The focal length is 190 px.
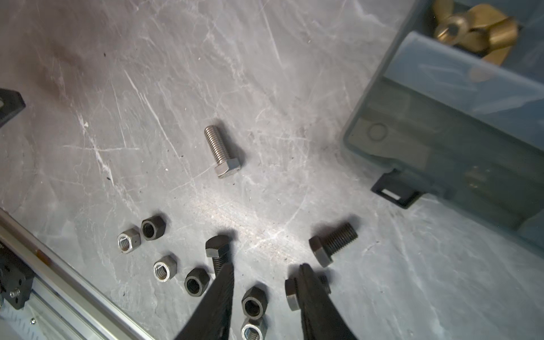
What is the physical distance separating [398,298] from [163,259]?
247 mm

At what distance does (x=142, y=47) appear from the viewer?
0.222m

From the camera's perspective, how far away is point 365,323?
18.0 centimetres

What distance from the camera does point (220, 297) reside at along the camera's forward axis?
2.81 inches

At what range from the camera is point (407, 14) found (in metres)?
0.153

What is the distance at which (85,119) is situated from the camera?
0.253 meters

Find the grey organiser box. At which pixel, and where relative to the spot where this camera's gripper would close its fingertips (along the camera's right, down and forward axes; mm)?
(441, 153), offset (142, -59, 58)

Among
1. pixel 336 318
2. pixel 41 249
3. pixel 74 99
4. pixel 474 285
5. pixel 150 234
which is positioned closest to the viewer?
pixel 336 318

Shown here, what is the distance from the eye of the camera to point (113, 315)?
29.1cm

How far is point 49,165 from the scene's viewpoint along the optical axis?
279 mm

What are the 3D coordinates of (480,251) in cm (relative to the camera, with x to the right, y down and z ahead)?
(17.2, 6.5, 15.3)

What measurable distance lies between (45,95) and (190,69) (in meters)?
0.239

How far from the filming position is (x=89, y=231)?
266 millimetres

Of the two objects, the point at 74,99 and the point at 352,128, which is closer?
the point at 352,128

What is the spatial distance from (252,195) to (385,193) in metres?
0.119

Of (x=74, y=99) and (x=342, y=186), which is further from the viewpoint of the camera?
(x=74, y=99)

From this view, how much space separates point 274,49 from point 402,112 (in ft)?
0.410

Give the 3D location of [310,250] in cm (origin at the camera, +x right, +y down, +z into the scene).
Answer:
(4.4, 7.9, 18.9)

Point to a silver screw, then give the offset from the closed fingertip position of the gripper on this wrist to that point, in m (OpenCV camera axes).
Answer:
(221, 152), offset (-0.042, -0.063, 0.093)
